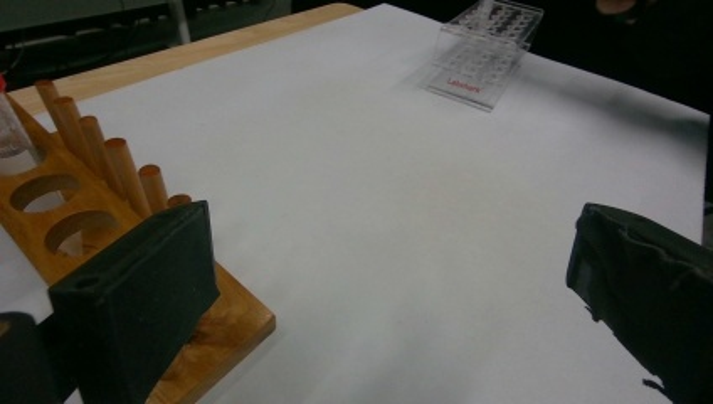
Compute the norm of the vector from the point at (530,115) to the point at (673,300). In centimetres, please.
39.3
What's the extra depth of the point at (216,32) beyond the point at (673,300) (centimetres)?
192.9
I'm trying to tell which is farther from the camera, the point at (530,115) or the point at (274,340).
point at (530,115)
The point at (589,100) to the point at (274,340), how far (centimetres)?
46.4
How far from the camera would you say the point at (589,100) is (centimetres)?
45.0
